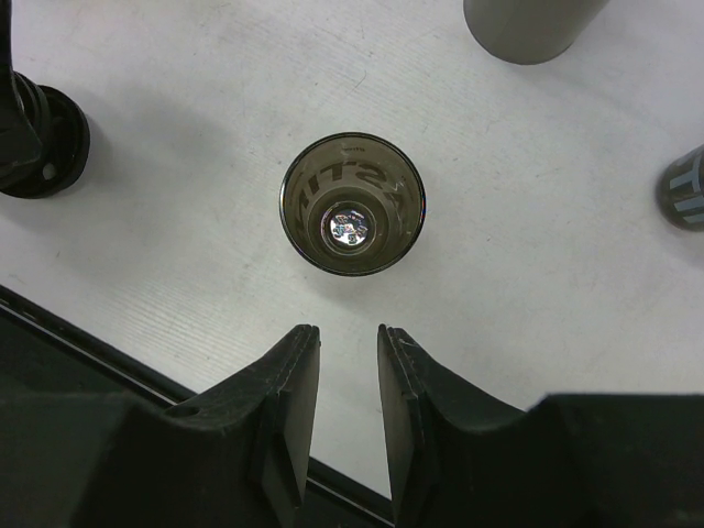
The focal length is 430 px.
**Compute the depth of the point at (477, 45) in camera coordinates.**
0.370 meters.

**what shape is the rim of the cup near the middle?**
Round, a circle

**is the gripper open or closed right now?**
It's open, with a clear gap between the two fingers.

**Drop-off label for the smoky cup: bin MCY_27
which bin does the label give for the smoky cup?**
The label says bin MCY_27.

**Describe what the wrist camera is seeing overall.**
A pale, scuffed tabletop is seen from above with a see-through smoky cup near the middle. Two more greyish cup-like items are cut off at the top and right edges, and a black object with a round base sits at the left edge. Two dark gripper fingers reach in from the bottom.

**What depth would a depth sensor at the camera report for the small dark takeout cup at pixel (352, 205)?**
0.352 meters.

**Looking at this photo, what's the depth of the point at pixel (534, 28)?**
0.323 meters.

